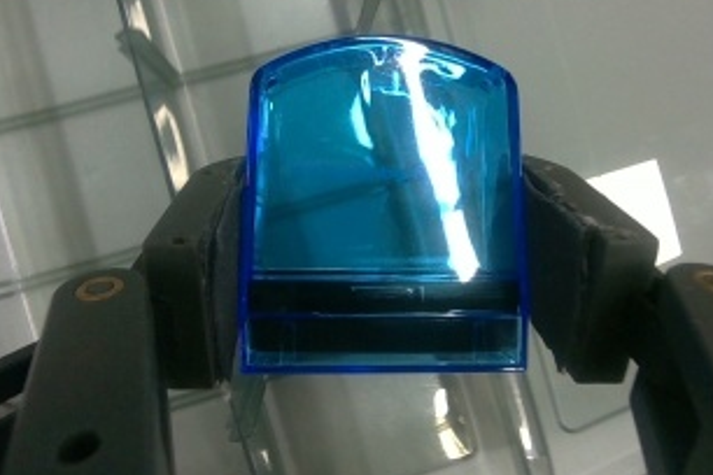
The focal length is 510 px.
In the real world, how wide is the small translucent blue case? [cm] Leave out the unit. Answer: 5.0
